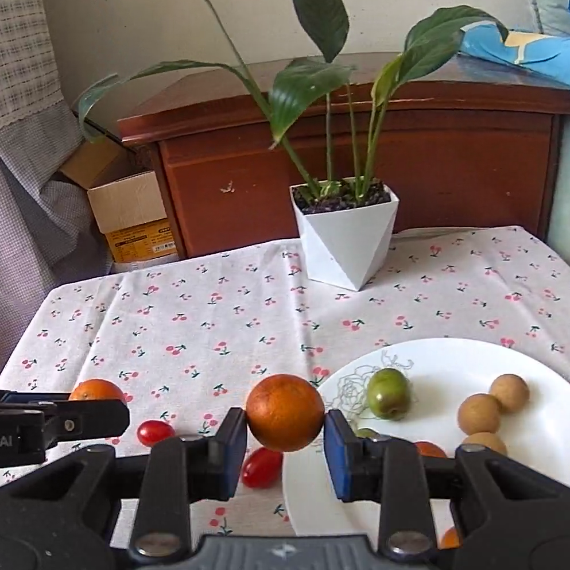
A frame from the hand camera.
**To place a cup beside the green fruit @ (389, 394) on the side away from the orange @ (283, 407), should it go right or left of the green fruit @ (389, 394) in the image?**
Right

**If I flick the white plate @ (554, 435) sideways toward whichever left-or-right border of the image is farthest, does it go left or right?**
Left

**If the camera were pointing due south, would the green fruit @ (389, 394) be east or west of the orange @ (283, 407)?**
West

